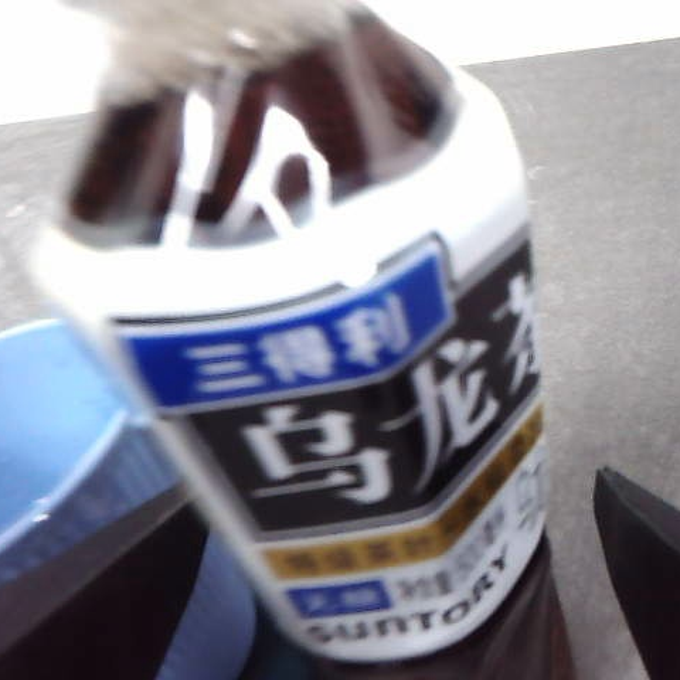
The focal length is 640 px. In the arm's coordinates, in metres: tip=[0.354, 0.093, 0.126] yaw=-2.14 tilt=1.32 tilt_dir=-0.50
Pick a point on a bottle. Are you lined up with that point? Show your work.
Bottle: pixel (350, 369)
Spot straight below the gripper: (407, 491)
Gap right in the image ≈ 0.012 m, after correcting for the viewing angle (in raw pixels, the point is left of the landing spot)
Gap up in the image ≈ -0.039 m, after correcting for the viewing angle (in raw pixels, the point is above the landing spot)
Image right, in the arm's axes = (cos(yaw), sin(yaw)) = (cos(-2.14), sin(-2.14)) = (-0.539, -0.842)
Image up, in the arm's axes = (-sin(yaw), cos(yaw)) = (0.842, -0.539)
Move = gap right × image right + gap up × image up = 0.012 × (-0.539, -0.842) + (-0.039) × (0.842, -0.539) = (-0.039, 0.011) m
Target = tip + move = (0.354, 0.093) + (-0.039, 0.011) = (0.315, 0.104) m
Distance to move = √((-0.039)² + 0.011²) = 0.041 m
Lined up (within 0.02 m)? 0.041 ≥ 0.02, so no
